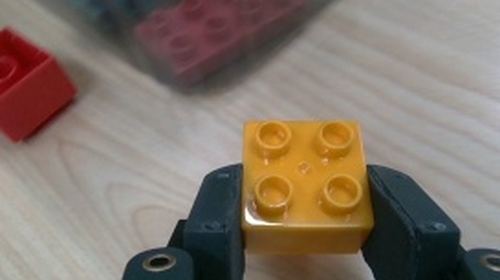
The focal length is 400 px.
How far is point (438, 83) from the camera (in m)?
0.153
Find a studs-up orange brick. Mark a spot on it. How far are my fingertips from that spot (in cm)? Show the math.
Where the fingertips would meet: pixel (303, 196), depth ≈ 11.2 cm
Studs-up orange brick: pixel (306, 193), depth ≈ 9.0 cm
Forward = object depth - fingertip depth = 9.0 - 11.2 = -2.2 cm
Right of the fingertips ≈ -0.1 cm
Down from the fingertips ≈ -0.2 cm
Straight-line distance = √(forward² + right² + down²) = √((-2.2)² + (-0.1)² + (-0.2)²) = 2.2 cm
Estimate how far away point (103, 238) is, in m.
0.130
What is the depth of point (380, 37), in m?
0.168
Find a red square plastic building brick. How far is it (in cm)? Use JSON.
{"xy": [6, 77], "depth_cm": 14.1}
